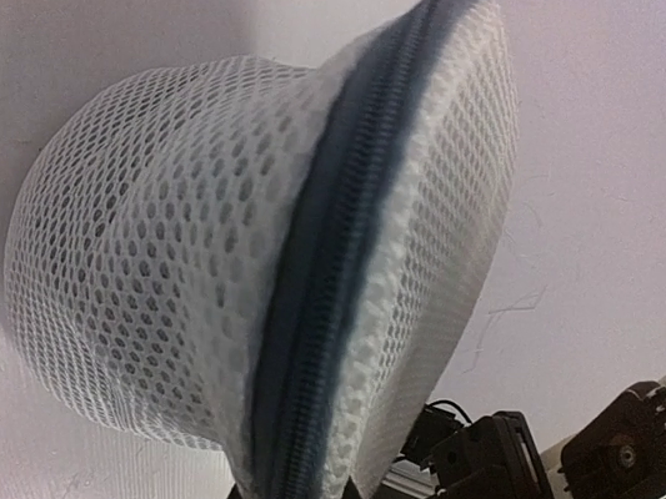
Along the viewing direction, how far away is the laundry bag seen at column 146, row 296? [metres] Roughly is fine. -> 0.08
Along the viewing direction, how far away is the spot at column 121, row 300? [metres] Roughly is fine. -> 0.08
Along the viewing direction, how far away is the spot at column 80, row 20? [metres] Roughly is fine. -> 0.12
